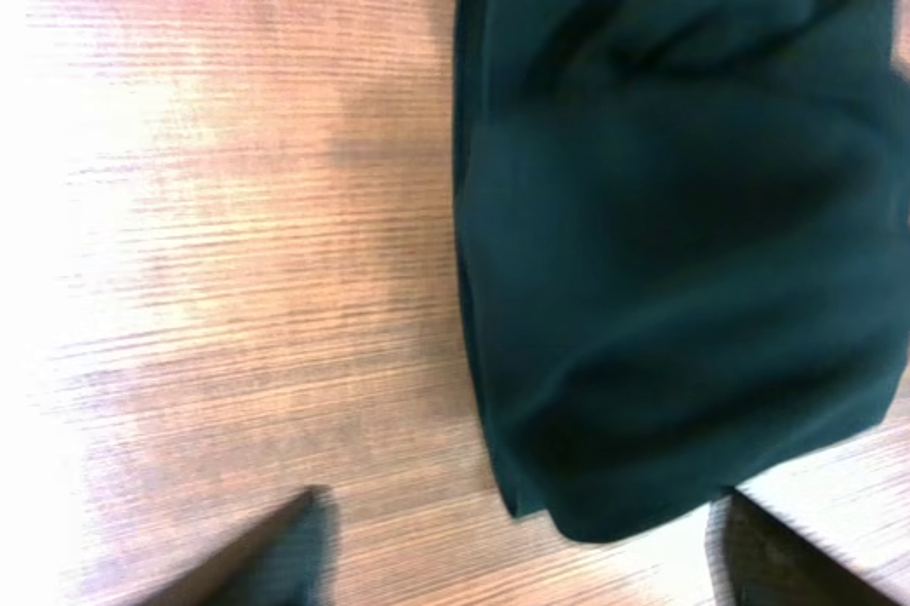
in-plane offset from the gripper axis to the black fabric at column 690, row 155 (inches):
right by 2.2, up by 1.4
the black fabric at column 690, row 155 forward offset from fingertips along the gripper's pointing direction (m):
0.127
